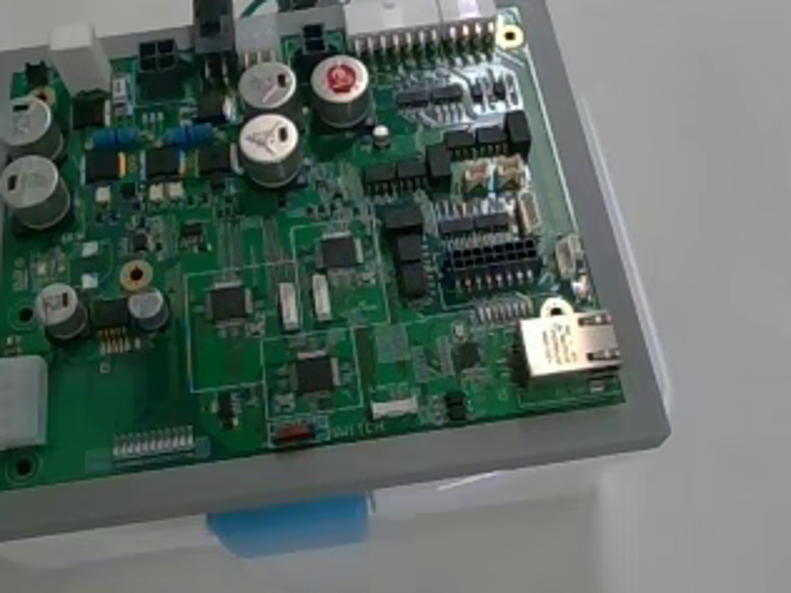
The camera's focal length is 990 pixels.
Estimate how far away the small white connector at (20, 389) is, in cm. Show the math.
True size ~ 2.5 cm
Opposite edges: (20, 356), (20, 446)
Apparent size = 446 - 356 = 90 px
Distance from the camera = focal length * true size / apparent size = 990 * 2.5 / 90 = 27.5 cm
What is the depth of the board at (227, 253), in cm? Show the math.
True size ~ 17.4 cm
Opposite edges: (0, 279), (577, 213)
Apparent size = sqrt((577 - 0)**2 + (279 - 213)**2) = 581 px
Distance from the camera = focal length * true size / apparent size = 990 * 17.4 / 581 = 29.6 cm
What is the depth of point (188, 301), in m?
0.29
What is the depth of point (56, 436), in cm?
27.1
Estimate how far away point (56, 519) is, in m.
0.26
